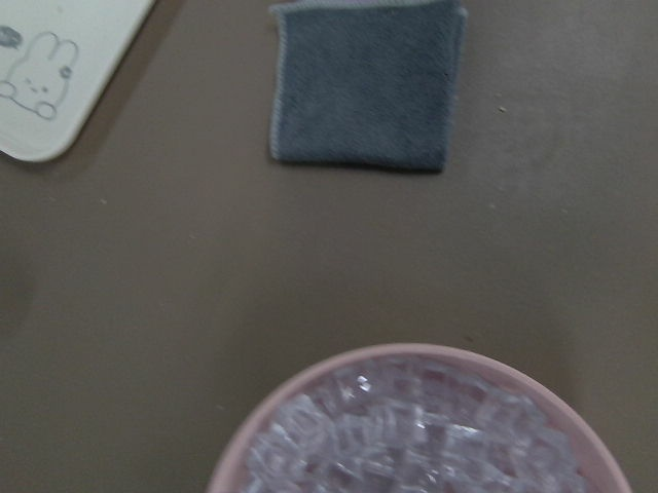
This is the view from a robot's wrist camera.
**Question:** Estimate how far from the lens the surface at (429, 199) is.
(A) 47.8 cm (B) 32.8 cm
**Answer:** (B) 32.8 cm

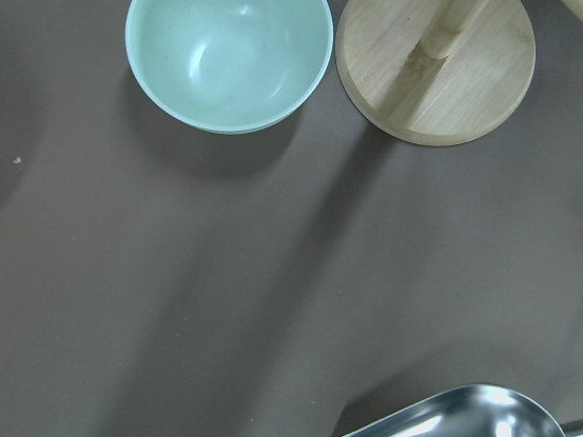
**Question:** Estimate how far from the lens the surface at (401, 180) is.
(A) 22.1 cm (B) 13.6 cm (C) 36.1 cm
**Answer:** (C) 36.1 cm

